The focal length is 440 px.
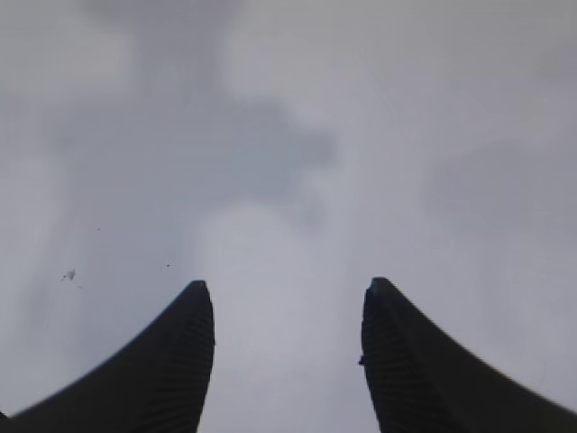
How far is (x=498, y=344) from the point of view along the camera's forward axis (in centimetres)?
29.9

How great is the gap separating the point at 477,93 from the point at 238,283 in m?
0.202

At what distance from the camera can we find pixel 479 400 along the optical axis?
2.60 inches

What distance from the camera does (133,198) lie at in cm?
27.2

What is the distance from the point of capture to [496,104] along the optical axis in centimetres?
30.1

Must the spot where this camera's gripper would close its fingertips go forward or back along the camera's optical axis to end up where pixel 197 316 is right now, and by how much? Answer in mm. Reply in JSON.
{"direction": "back", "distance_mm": 22}

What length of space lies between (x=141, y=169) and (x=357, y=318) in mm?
166

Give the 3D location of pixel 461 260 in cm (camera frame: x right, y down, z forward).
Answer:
(11.4, 4.0, 29.6)

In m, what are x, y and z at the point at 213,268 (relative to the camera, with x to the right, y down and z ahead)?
(-0.048, 0.043, 0.277)

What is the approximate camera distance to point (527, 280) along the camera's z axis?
0.302 meters

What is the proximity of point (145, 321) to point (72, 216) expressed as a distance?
7.7 centimetres

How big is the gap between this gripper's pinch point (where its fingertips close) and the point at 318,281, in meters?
0.167

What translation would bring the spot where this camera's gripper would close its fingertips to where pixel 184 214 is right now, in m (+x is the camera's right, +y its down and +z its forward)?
(-0.065, -0.016, 0.154)

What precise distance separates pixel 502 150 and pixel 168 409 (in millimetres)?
286

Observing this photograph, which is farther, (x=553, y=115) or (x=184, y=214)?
(x=553, y=115)

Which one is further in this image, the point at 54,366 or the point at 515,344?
the point at 515,344

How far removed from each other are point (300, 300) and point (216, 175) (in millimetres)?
96

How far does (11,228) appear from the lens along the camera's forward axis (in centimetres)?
26.3

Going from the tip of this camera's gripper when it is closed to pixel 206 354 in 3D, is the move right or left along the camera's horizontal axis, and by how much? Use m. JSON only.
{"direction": "left", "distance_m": 0.019}

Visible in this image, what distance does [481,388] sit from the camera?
0.070m

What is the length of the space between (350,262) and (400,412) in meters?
0.199

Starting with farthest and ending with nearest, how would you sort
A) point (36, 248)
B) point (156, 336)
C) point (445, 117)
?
1. point (445, 117)
2. point (36, 248)
3. point (156, 336)

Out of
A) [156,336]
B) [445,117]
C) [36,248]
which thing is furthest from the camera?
[445,117]

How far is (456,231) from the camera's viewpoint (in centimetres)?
29.6

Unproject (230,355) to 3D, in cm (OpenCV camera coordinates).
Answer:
(-3.8, 9.8, 27.8)

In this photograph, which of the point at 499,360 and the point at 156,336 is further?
the point at 499,360

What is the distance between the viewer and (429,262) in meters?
0.294
